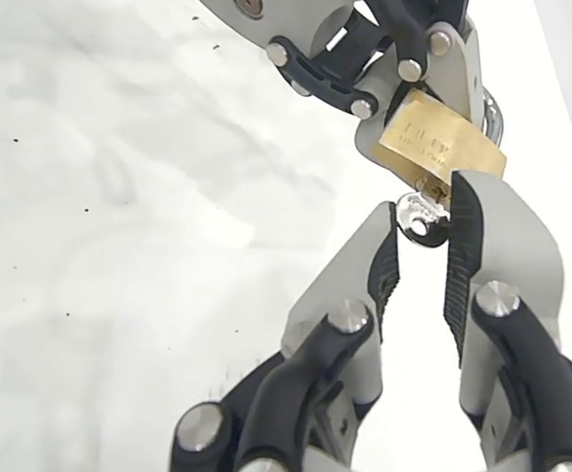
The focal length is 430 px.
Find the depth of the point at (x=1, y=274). 26.1 centimeters
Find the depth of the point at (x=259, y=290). 28.4 centimeters
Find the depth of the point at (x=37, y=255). 26.5 centimeters
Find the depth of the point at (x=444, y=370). 30.4 centimeters
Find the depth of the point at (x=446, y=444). 29.6 centimeters
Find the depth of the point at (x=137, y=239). 27.5 centimeters
